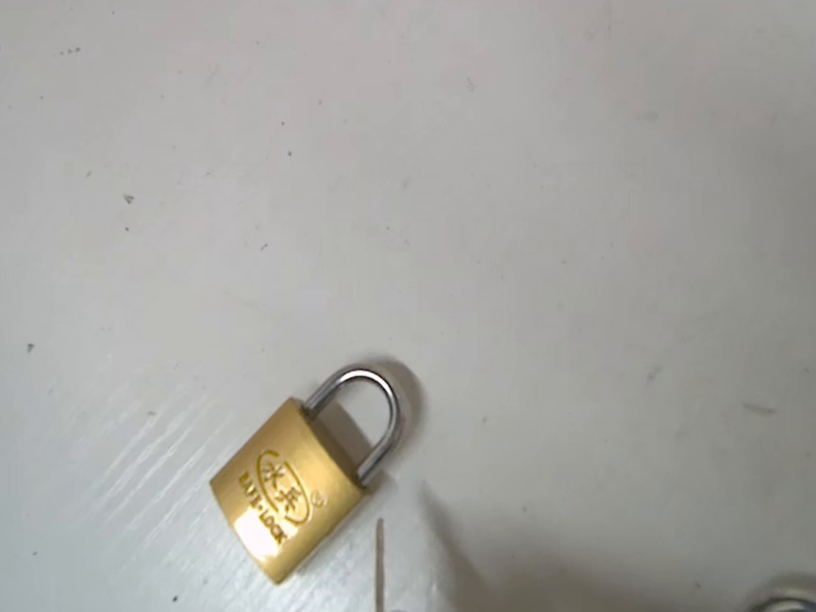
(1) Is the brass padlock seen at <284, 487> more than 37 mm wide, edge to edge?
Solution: No.
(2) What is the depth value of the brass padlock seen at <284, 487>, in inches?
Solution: 5 in.
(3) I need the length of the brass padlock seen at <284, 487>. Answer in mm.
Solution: 42 mm.
